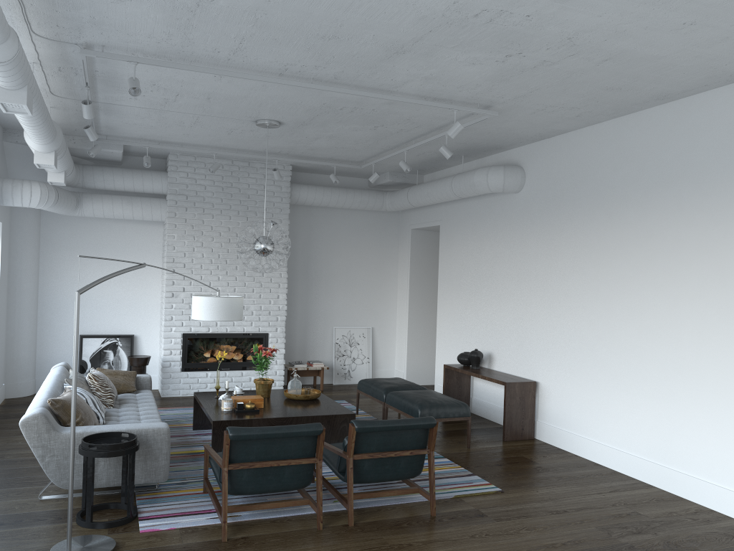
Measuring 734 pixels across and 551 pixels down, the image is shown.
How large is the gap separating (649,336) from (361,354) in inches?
205

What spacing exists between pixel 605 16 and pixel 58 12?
3.27 metres

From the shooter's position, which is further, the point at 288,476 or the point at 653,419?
the point at 653,419

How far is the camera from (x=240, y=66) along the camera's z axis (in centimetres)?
478

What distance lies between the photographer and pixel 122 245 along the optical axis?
872 cm

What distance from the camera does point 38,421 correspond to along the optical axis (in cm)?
430

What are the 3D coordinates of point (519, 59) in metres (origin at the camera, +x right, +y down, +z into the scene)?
(1.06, -1.50, 4.43)

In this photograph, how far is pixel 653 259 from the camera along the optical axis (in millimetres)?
5441

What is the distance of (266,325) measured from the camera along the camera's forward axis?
887cm

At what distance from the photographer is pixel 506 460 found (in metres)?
5.97

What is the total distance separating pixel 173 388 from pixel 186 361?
38cm

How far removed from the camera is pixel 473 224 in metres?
8.18

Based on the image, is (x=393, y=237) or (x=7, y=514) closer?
(x=7, y=514)

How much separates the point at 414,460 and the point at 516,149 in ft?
13.7

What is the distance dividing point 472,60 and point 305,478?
10.2 feet

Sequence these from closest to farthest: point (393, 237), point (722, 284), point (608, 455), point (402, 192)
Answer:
point (722, 284)
point (608, 455)
point (402, 192)
point (393, 237)

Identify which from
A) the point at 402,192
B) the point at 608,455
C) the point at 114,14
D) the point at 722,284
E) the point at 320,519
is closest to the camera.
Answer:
the point at 114,14

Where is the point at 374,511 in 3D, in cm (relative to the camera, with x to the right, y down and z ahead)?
(5, 169, 455)

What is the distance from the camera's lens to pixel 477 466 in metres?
5.73

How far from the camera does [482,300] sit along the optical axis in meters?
7.93

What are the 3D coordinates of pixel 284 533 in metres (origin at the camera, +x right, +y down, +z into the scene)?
(-0.54, 1.67, 4.11)

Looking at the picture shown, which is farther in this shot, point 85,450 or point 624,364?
point 624,364

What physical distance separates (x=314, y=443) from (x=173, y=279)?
4.80 metres
